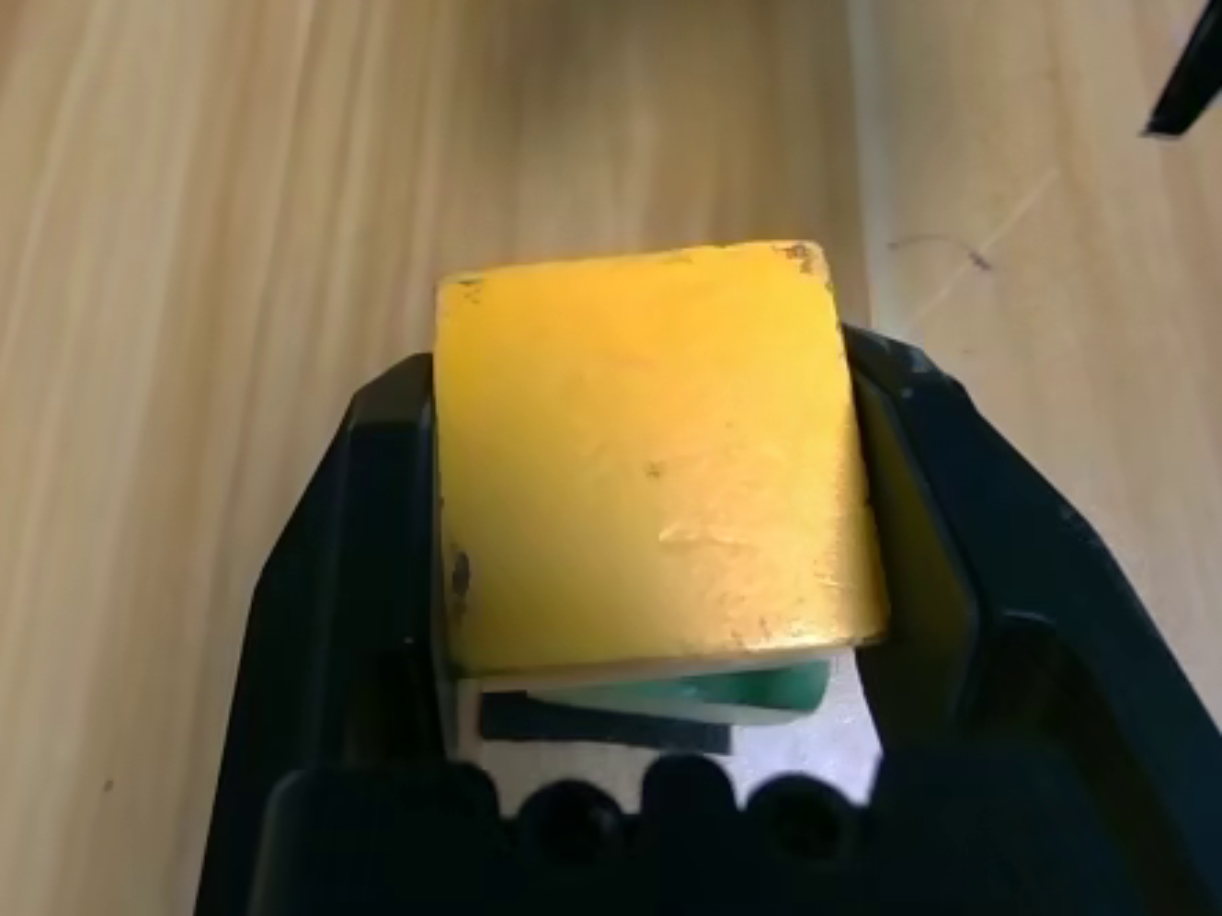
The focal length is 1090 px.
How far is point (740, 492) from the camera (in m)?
0.108
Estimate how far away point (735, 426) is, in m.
0.110
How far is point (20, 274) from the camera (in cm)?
26.5
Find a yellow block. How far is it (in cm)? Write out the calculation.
Location: (652, 464)
Edges: (631, 258), (672, 672)
Apparent span = sqrt((672 - 631)^2 + (672 - 258)^2) = 416 px
Real span ≈ 4.4 cm
Depth = focal length * real span / apparent span = 1090 * 4.4 / 416 = 11.5 cm
